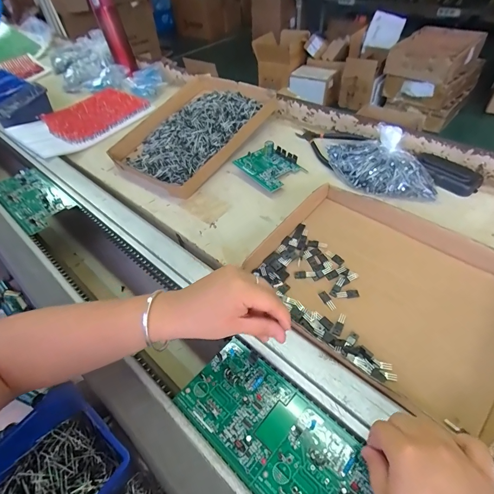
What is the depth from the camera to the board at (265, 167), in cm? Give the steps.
Edges: (232, 162), (306, 172)
Physical size parallel to the image plane ≈ 14.1 cm
Size in pixels = sqrt((306 - 232)^2 + (172 - 162)^2) = 75 px
Focal length ≈ 310 px
Distance from the camera = focal length * physical size / size in pixels = 310 * 14.1 / 75 = 58.3 cm
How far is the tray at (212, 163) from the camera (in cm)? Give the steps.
Edges: (142, 180), (244, 83)
Physical size parallel to the image plane ≈ 30.7 cm
Size in pixels = sqrt((244 - 142)^2 + (180 - 83)^2) = 141 px
Distance from the camera = focal length * physical size / size in pixels = 310 * 30.7 / 141 = 67.5 cm
